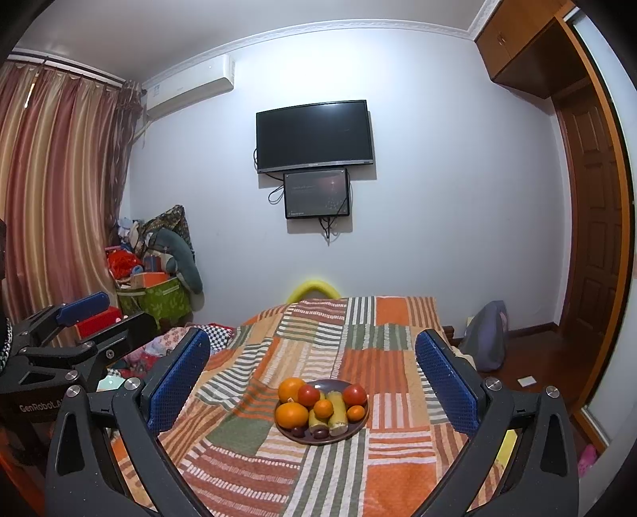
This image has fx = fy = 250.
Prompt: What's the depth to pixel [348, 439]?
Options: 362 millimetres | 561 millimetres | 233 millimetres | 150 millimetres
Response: 362 millimetres

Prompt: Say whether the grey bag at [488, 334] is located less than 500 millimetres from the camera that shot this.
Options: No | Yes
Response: No

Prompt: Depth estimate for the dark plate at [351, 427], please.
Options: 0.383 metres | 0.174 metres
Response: 0.383 metres

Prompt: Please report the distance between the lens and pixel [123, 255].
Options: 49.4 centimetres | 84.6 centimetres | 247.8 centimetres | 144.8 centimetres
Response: 144.8 centimetres

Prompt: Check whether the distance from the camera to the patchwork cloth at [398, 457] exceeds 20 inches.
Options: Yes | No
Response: No

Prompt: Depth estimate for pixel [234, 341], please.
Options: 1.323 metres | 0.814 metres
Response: 0.814 metres

